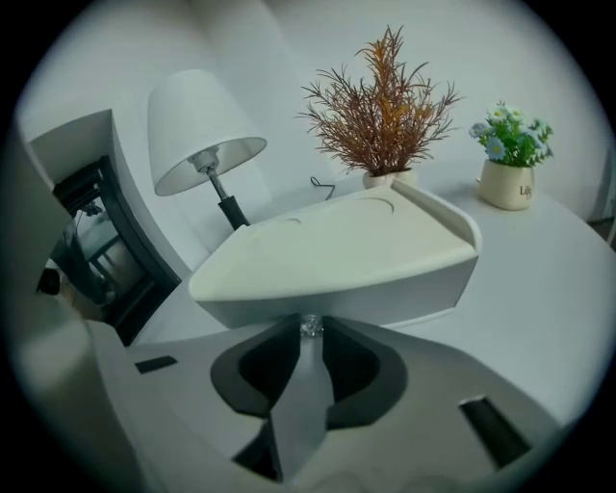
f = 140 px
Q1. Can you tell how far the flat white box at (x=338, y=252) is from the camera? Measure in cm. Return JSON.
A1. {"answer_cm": 9.8}

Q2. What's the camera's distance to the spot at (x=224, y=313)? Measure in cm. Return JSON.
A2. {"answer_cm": 12.2}

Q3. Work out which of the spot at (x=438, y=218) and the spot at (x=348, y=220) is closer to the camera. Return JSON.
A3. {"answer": "spot at (x=438, y=218)"}

